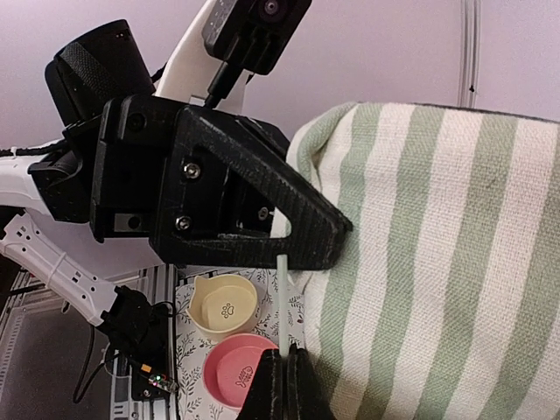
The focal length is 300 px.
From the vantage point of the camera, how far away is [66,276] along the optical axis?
33.3cm

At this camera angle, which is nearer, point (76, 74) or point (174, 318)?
point (76, 74)

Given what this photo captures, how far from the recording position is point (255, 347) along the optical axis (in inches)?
17.53

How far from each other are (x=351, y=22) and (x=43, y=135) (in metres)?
0.599

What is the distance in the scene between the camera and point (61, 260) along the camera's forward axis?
0.335m

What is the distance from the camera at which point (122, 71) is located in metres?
0.151

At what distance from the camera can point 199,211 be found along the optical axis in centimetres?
11.7

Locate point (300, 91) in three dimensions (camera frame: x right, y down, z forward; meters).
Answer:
(0.034, -0.207, 0.500)

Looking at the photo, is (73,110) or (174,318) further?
(174,318)

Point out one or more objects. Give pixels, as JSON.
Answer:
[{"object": "thin white pole", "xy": [282, 302]}]

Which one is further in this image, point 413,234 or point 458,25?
point 458,25

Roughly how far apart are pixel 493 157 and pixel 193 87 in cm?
13.2

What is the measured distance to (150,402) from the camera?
0.387 meters

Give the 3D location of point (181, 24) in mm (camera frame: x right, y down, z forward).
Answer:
(-157, -289, 389)

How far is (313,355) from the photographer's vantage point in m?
0.091

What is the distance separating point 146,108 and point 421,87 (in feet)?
1.969

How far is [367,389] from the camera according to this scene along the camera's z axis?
0.246 ft

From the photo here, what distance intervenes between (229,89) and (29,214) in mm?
376
